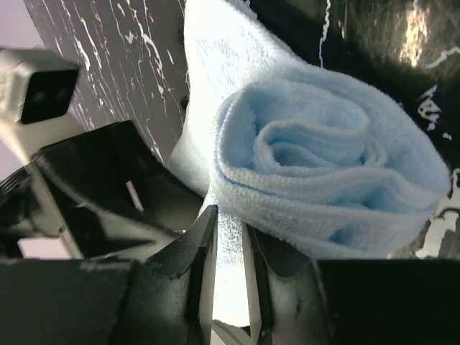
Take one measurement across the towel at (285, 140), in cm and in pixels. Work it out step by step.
Real span ≈ 13.6 cm
Edges: (189, 78), (420, 228)
Span in the image = √((420 − 189)² + (228 − 78)²) = 275 px
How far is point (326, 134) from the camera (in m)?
0.101
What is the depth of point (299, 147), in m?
0.108
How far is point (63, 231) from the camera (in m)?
0.186
